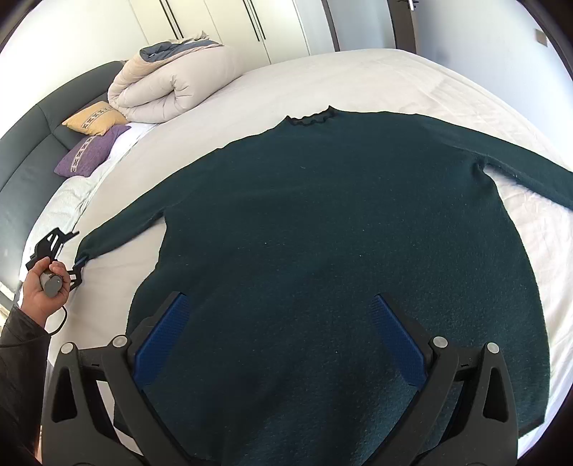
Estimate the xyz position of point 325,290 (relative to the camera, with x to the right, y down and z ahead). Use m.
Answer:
(0.049, 0.062, 0.223)

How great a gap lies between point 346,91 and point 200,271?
0.659m

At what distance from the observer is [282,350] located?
19.6 centimetres

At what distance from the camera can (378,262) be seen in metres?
0.222

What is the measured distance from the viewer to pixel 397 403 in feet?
0.411

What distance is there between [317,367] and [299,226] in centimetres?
17.6

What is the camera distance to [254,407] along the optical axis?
0.162 m

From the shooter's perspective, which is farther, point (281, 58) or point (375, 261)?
point (281, 58)

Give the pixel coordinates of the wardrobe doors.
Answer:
[214,21]

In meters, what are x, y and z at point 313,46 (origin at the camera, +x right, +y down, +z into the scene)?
(0.383, -2.031, 1.787)

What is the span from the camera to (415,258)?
0.677 feet

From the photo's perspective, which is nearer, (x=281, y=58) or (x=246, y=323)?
(x=246, y=323)

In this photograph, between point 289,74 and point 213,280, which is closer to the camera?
point 213,280

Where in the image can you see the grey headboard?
(32,143)

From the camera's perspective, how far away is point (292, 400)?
0.159 meters

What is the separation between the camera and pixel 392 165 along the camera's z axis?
0.301 metres

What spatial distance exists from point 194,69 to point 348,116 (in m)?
1.301

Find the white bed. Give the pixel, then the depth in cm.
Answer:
(358,79), 63.1 cm

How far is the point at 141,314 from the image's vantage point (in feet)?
0.837

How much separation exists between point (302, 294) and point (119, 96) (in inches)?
69.75
